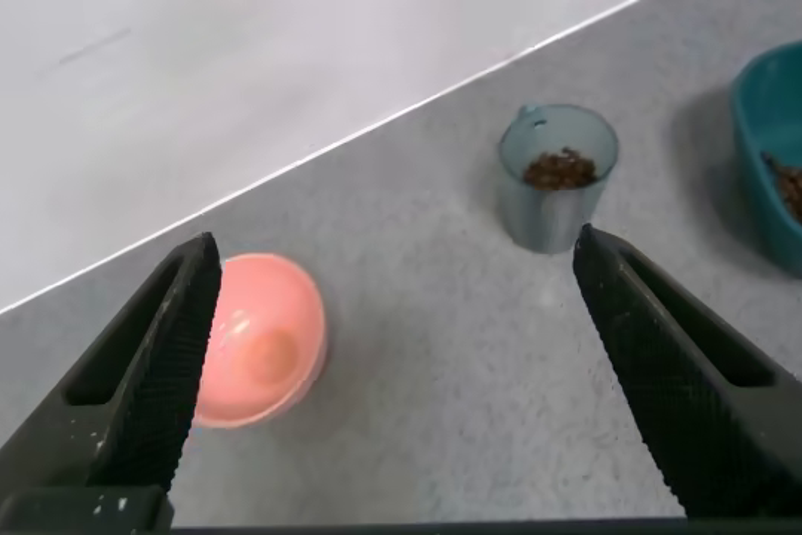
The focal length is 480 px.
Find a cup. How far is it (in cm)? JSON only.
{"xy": [556, 193], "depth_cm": 33.9}
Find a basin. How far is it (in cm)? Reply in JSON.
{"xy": [784, 170], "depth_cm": 40.6}
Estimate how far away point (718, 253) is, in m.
0.398
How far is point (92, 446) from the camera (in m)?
0.069
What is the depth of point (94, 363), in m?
0.082
